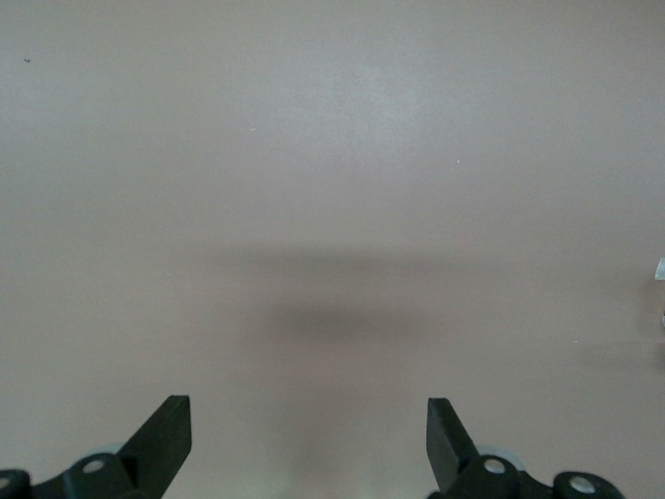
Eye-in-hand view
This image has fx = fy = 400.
Prompt: distance camera pixel (362, 313)
A rough figure will do.
Response: 577 mm

Prompt: Say whether pixel (125, 438) sits closer to the lens than pixel (295, 204) does.
Response: no

Prompt: Which object, pixel (243, 31) or pixel (121, 314), has more distance to the camera?
Response: pixel (121, 314)

Prompt: Quick sanity check: pixel (48, 82) more than 1000 mm out from the camera?
Response: no

